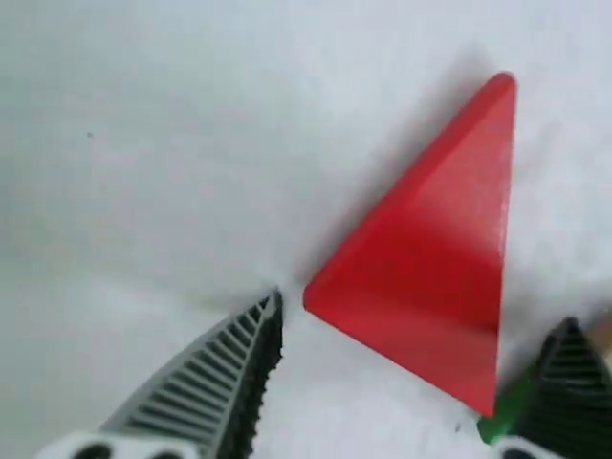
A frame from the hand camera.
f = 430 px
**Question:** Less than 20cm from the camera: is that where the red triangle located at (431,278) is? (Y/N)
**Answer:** Y.

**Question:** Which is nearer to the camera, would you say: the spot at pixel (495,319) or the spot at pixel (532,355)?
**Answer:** spot at pixel (495,319)

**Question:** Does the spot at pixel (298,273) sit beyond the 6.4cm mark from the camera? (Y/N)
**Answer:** Y.

